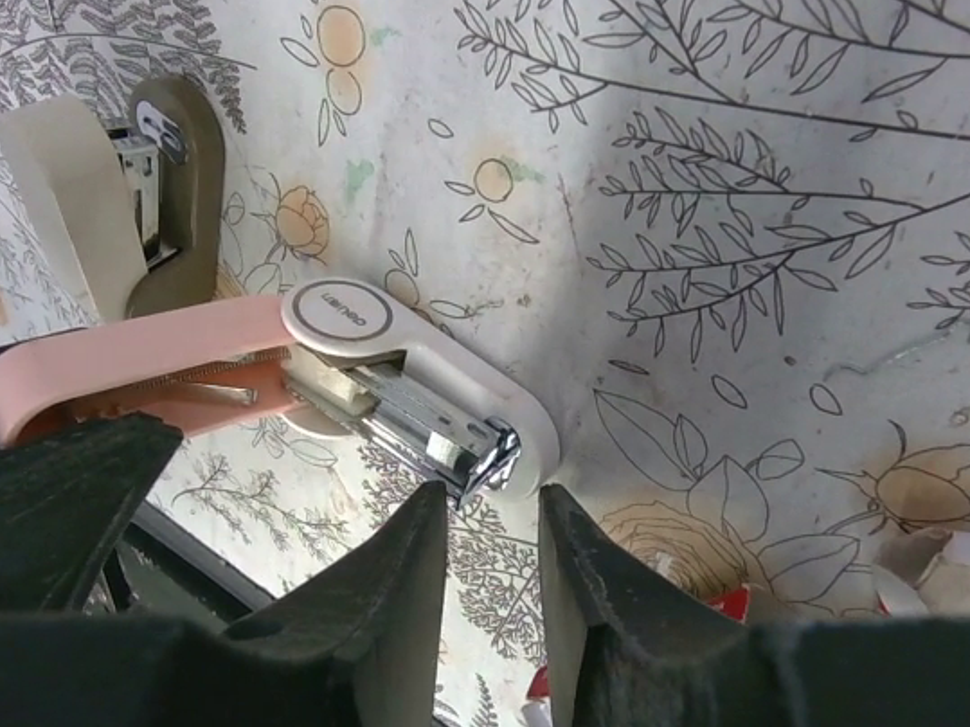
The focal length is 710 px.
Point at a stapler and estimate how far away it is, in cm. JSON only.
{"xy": [332, 357], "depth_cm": 14.7}
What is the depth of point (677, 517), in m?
0.139
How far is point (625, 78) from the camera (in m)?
0.108
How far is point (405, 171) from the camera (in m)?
0.141
